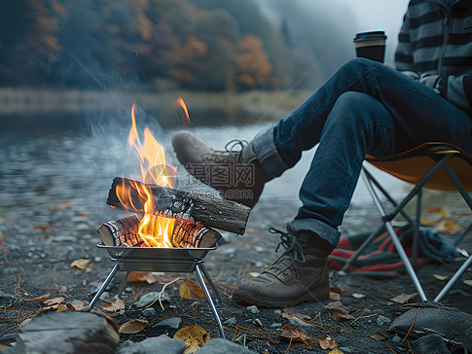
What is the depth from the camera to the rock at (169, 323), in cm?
125.7
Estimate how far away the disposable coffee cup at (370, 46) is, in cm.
161.0
